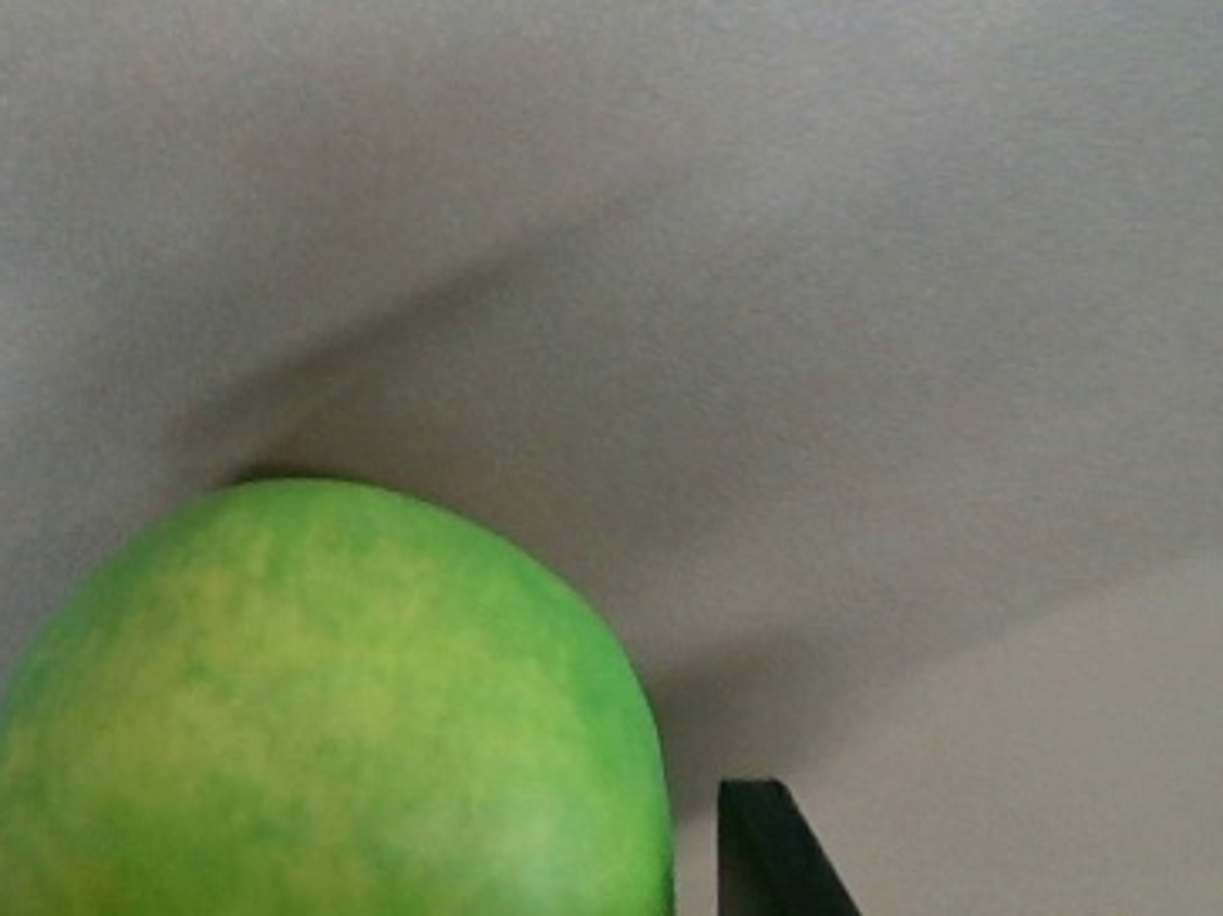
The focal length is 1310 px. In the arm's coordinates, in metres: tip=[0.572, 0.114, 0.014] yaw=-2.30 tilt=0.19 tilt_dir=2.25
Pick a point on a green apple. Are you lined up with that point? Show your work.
Green apple: at (304, 853)
Going straight down, the gripper lands at: (336, 809)
Offset right in the picture ≈ 0.002 m
Offset up in the picture ≈ 0.032 m (as if seen from straight overhead; perspective puts the point's pixel below the landing spot)
Picture right, in the arm's axes = (cos(yaw), sin(yaw)) = (cos(-2.30), sin(-2.30)) = (-0.666, -0.746)
Picture up, in the arm's axes = (-sin(yaw), cos(yaw)) = (0.746, -0.666)
Move = offset right × picture right + offset up × picture up = 0.002 × (-0.666, -0.746) + 0.032 × (0.746, -0.666) = (0.023, -0.023) m
New position = tip + move = (0.572, 0.114) + (0.023, -0.023) = (0.595, 0.091) m
Distance to move = √(0.023² + (-0.023)²) = 0.033 m
Lined up (within 0.02 m)? 0.033 ≥ 0.02, so no
